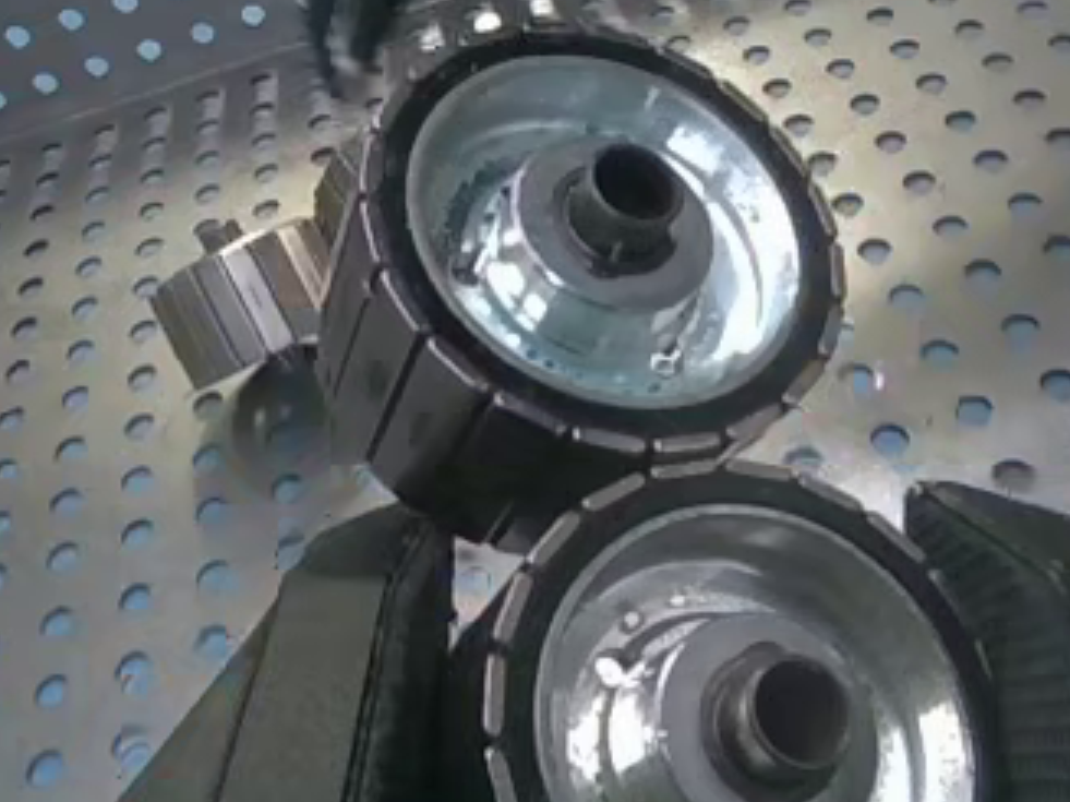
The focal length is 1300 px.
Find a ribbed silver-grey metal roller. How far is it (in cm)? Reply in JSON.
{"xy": [587, 273], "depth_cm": 9.2}
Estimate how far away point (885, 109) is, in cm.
26.4
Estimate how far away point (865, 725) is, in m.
0.08
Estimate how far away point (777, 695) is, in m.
0.08
